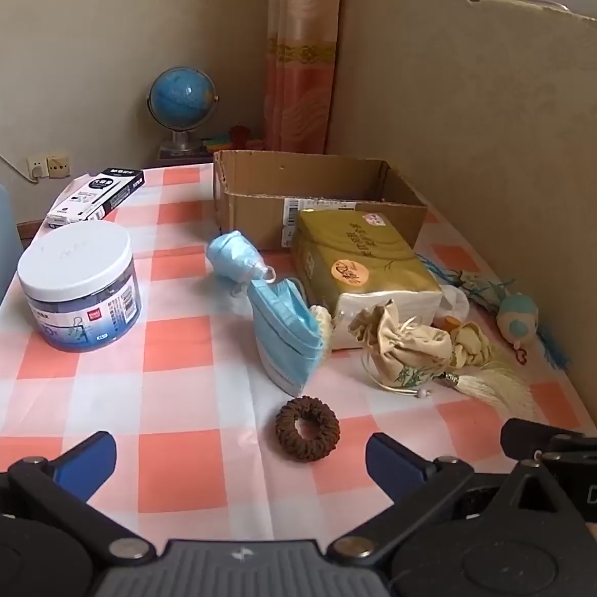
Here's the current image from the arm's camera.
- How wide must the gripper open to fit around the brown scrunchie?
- It measures about 4.3 cm.
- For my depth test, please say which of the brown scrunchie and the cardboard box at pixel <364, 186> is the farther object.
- The cardboard box.
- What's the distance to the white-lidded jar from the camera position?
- Around 26.0 cm.
